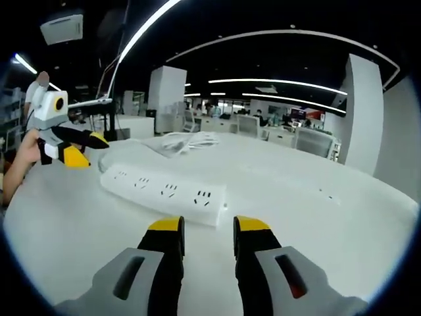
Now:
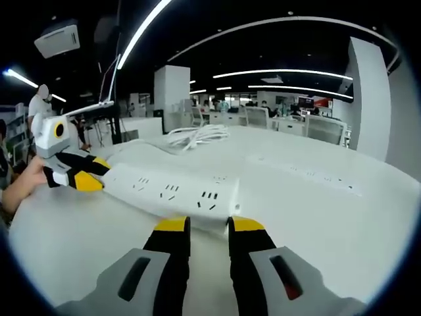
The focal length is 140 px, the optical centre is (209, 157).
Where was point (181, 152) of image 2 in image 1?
[174, 155]
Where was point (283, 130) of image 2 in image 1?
[272, 140]
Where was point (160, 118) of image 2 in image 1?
[152, 119]
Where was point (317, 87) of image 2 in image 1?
[311, 99]
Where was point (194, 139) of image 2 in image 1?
[187, 144]
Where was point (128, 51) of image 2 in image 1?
[129, 48]
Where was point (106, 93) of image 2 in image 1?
[105, 89]
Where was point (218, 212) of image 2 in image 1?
[210, 212]
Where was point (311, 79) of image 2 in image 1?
[305, 91]
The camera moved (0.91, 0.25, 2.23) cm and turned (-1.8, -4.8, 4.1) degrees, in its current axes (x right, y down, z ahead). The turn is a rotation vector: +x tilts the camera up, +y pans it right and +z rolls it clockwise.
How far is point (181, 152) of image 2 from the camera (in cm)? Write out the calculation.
Same point in image 1: (174, 155)
Lens distortion: small
Without the rotation = (174, 155) rotated by (1.8, 4.8, -4.1) degrees = (186, 153)
Disparity in x = 186 - 181 = 5 px, too small to triangulate
Depth ≈ 36.5 cm
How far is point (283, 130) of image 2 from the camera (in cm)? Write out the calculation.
Same point in image 1: (272, 140)
Lens distortion: too large to triangulate
Depth ≈ 191.8 cm
